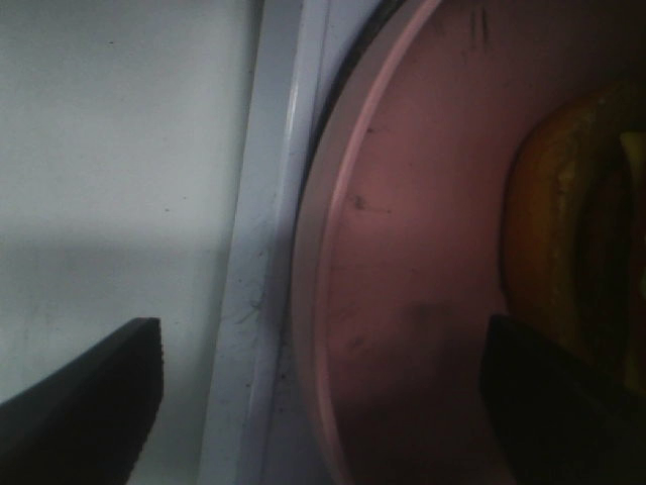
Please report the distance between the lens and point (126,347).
The camera is 10 centimeters from point (126,347).
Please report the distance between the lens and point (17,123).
The camera is 14 centimeters from point (17,123).
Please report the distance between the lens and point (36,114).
The camera is 14 centimeters from point (36,114).
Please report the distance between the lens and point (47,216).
The camera is 15 centimeters from point (47,216).
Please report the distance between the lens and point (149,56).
The camera is 16 centimeters from point (149,56).
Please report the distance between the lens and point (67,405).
The camera is 8 centimeters from point (67,405).
